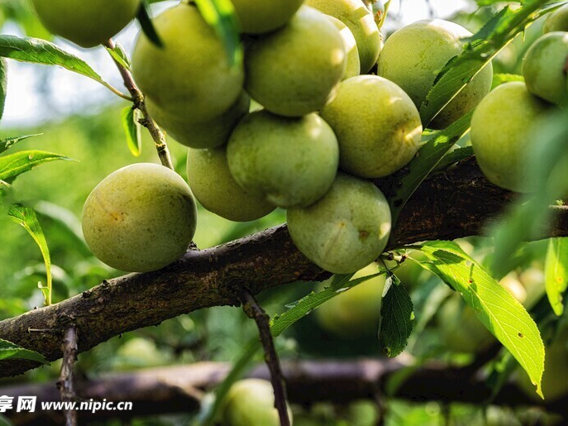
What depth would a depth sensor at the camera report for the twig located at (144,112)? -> Somewhere near 0.489 m.
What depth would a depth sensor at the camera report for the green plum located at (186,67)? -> Somewhere near 0.377 m.
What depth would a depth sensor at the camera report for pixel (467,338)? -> Somewhere near 0.720 m.
